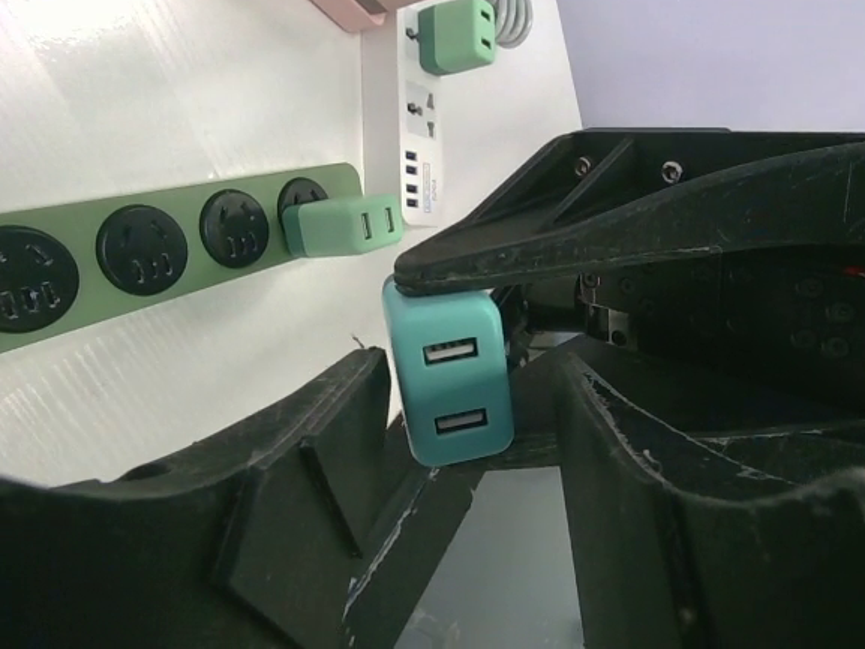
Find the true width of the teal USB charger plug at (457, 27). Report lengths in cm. ~5.2 centimeters
